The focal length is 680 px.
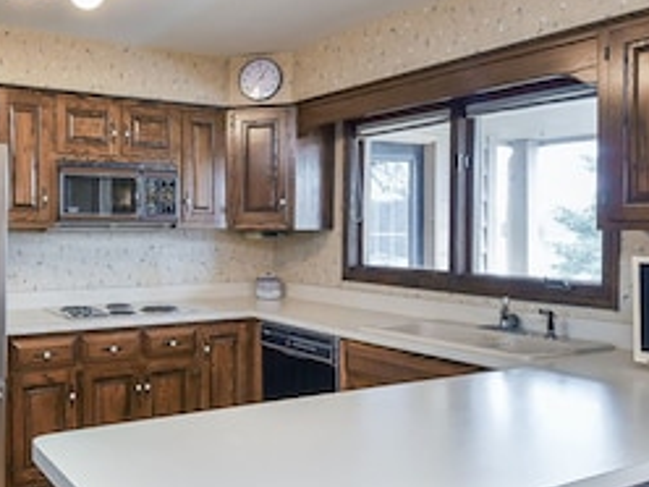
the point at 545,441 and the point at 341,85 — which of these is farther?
the point at 341,85

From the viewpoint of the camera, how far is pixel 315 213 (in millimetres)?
4388

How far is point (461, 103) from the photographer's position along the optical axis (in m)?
3.83

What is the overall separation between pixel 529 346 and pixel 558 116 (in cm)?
110

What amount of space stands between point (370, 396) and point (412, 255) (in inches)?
91.6

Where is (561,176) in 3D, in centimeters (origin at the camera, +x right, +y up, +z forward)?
(101, 31, 358)

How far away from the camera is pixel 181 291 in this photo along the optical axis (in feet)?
14.4

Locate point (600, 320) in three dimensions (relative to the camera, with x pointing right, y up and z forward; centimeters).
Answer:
(108, -32, 331)

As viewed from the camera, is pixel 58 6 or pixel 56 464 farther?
pixel 58 6

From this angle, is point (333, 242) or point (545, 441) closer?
point (545, 441)

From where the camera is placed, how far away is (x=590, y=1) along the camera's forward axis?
2.98m

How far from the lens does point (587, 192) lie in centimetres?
346

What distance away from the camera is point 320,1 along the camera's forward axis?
342cm

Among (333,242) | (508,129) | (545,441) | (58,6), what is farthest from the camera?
(333,242)

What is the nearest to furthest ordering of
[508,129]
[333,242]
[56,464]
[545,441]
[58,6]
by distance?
[56,464], [545,441], [58,6], [508,129], [333,242]

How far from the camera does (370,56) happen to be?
387 cm

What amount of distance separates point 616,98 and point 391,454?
190 cm

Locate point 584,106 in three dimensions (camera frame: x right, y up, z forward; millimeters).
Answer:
(1072, 612, 3453)

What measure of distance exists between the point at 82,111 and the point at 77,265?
0.95 m

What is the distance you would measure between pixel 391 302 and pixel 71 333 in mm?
1839

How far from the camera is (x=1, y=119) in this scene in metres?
3.27

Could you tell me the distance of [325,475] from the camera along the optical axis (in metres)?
1.34

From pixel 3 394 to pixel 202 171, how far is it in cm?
185
